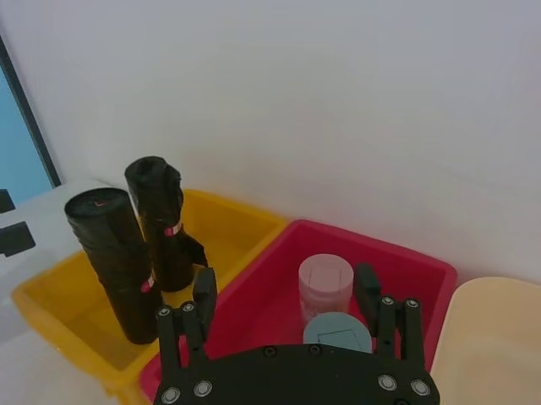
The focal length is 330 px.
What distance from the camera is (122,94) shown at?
1.629 feet

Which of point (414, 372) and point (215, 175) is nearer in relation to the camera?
point (414, 372)

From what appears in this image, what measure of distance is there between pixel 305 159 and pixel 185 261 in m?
0.181

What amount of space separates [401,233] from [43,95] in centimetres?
69.0

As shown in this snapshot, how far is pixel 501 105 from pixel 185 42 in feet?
1.078

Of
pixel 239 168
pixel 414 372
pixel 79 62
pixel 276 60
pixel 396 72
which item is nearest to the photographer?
pixel 414 372

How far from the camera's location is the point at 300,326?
0.342 m

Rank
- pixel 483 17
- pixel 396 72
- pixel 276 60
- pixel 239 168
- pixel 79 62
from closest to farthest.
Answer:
pixel 483 17, pixel 396 72, pixel 276 60, pixel 239 168, pixel 79 62

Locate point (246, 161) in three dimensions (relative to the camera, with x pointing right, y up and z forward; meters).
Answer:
(-0.032, 0.052, 0.420)

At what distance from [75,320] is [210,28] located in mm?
355

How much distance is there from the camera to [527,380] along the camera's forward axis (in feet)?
0.937

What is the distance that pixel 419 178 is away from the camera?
1.010 ft

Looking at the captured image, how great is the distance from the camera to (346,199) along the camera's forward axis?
363 millimetres

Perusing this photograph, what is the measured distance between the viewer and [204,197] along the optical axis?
456 millimetres

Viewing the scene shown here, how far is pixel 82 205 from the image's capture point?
0.869 feet

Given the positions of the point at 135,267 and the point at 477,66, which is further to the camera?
the point at 135,267

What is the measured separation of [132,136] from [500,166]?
49.5 cm

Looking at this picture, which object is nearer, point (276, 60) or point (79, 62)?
point (276, 60)

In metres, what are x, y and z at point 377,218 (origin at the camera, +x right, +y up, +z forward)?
(0.112, -0.017, 0.352)

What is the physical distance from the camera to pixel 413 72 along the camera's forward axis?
0.271 m

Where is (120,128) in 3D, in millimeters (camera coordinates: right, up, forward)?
(-249, 122, 542)

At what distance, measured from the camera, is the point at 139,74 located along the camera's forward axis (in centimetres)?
45.6

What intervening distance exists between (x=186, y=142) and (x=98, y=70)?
19.0 cm
